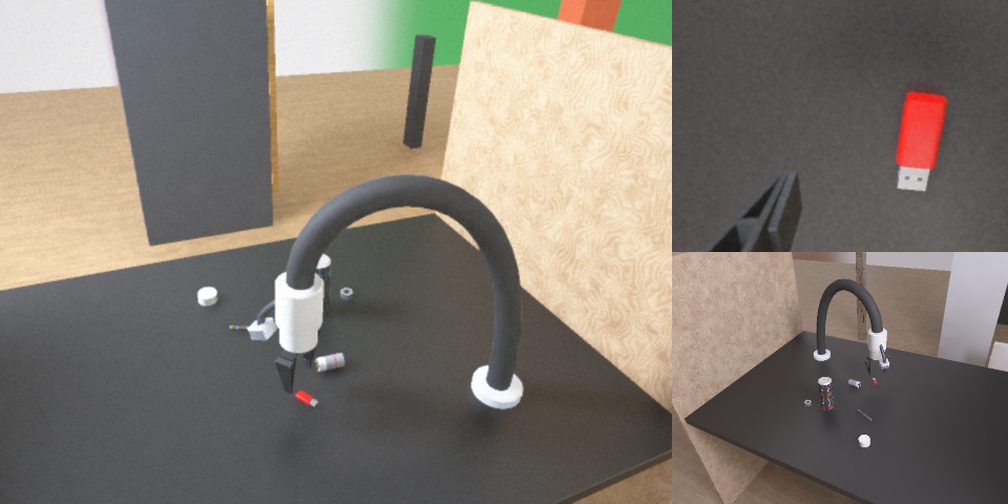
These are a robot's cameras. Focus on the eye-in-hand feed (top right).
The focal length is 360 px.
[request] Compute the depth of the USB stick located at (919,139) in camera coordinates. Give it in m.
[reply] ~0.139 metres
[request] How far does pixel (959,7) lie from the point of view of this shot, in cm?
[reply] ~12.2 centimetres
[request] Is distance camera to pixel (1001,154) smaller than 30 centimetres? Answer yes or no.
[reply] yes
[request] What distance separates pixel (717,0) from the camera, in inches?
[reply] ~5.2 inches
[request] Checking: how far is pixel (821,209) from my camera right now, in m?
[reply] ~0.170 metres
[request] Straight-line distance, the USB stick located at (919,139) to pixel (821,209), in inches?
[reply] ~2.3 inches
